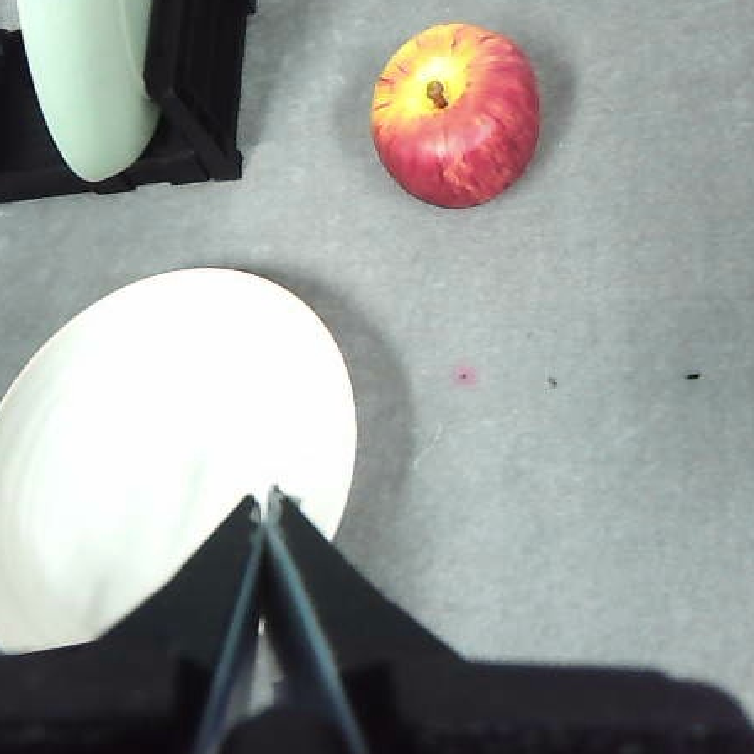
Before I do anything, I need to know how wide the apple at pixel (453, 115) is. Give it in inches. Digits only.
2.7

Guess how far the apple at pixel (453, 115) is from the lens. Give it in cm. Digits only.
30.7

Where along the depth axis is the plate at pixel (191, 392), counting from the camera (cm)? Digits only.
38.8

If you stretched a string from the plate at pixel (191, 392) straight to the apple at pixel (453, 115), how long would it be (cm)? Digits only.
18.2

